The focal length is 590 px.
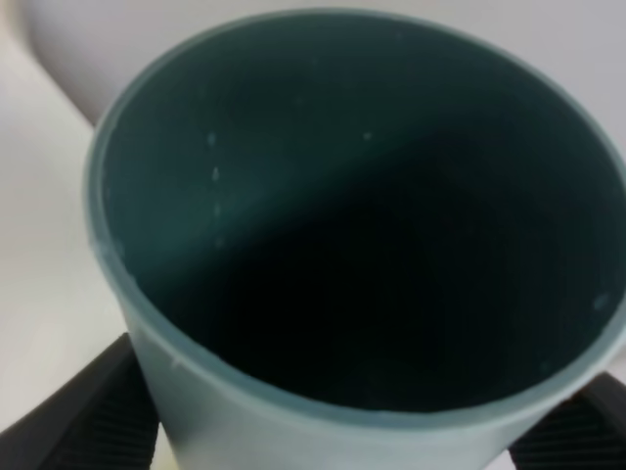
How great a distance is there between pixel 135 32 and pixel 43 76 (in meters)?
0.065

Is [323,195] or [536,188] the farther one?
[323,195]

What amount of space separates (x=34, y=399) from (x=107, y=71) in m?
0.232

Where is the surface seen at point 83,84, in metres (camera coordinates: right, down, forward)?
(-0.153, -0.104, 0.401)

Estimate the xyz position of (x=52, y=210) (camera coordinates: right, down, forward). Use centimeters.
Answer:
(-14.9, -1.7, 34.3)

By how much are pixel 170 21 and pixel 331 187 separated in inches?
11.17

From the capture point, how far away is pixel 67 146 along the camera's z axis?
1.213 ft

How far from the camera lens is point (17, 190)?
0.336m

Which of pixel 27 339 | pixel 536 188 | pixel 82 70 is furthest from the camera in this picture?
pixel 82 70

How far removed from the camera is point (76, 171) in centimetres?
36.5

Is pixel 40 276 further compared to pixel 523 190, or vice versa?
pixel 40 276

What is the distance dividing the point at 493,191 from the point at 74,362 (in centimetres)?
26.7

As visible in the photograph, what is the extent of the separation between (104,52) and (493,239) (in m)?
0.375

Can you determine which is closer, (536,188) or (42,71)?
(536,188)

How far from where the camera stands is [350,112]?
111 millimetres

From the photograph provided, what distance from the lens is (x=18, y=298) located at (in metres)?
0.308

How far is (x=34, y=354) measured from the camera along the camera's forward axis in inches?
11.80

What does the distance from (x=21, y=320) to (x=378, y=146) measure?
25.3 centimetres

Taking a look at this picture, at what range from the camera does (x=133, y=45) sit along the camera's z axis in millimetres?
396

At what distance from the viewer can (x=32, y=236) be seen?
329 millimetres

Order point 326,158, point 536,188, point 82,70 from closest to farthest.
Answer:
point 536,188 → point 326,158 → point 82,70

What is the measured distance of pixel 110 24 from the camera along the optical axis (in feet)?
1.307

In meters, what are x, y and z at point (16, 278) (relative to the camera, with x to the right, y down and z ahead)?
(-0.155, 0.021, 0.312)
